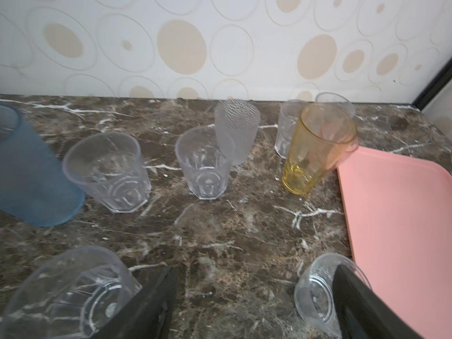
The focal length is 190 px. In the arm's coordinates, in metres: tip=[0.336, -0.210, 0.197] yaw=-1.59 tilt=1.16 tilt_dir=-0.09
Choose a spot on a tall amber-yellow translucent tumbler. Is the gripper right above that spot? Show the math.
Tall amber-yellow translucent tumbler: at (325, 140)
Going straight down, the gripper lands at: (225, 315)
Offset right in the image ~ 0.104 m
Offset up in the image ~ 0.159 m
Image right, in the arm's axes = (cos(yaw), sin(yaw)) = (cos(-1.59), sin(-1.59)) = (-0.019, -1.000)
Image up, in the arm's axes = (-sin(yaw), cos(yaw)) = (1.000, -0.019)
Move = offset right * image right + offset up * image up = 0.104 * (-0.019, -1.000) + 0.159 * (1.000, -0.019) = (0.157, -0.107) m
Target = tip + move = (0.336, -0.210) + (0.157, -0.107) = (0.493, -0.317) m
Distance to move = sqrt(0.157**2 + (-0.107)**2) = 0.190 m
Lined up (within 0.02 m)? 0.190 >= 0.02, so no
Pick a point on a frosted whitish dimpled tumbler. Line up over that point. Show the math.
Frosted whitish dimpled tumbler: at (237, 115)
Going straight down, the gripper lands at: (225, 315)
Offset right in the image ~ -0.007 m (measured in the arm's xy plane; from this camera angle, the point appears right of the landing spot)
Offset up in the image ~ 0.268 m
Image right, in the arm's axes = (cos(yaw), sin(yaw)) = (cos(-1.59), sin(-1.59)) = (-0.019, -1.000)
Image up, in the arm's axes = (-sin(yaw), cos(yaw)) = (1.000, -0.019)
Move = offset right * image right + offset up * image up = -0.007 * (-0.019, -1.000) + 0.268 * (1.000, -0.019) = (0.268, 0.002) m
Target = tip + move = (0.336, -0.210) + (0.268, 0.002) = (0.604, -0.208) m
Distance to move = sqrt(0.268**2 + 0.002**2) = 0.268 m
Lined up before moving (within 0.02 m)? 0.268 >= 0.02, so no
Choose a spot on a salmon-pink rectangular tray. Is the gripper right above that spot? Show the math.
Salmon-pink rectangular tray: at (427, 257)
Going straight down, the gripper lands at: (225, 315)
Offset right in the image ~ 0.329 m
Offset up in the image ~ 0.073 m
Image right, in the arm's axes = (cos(yaw), sin(yaw)) = (cos(-1.59), sin(-1.59)) = (-0.019, -1.000)
Image up, in the arm's axes = (-sin(yaw), cos(yaw)) = (1.000, -0.019)
Move = offset right * image right + offset up * image up = 0.329 * (-0.019, -1.000) + 0.073 * (1.000, -0.019) = (0.067, -0.330) m
Target = tip + move = (0.336, -0.210) + (0.067, -0.330) = (0.403, -0.540) m
Distance to move = sqrt(0.067**2 + (-0.330)**2) = 0.337 m
Lined up (within 0.02 m)? 0.337 >= 0.02, so no
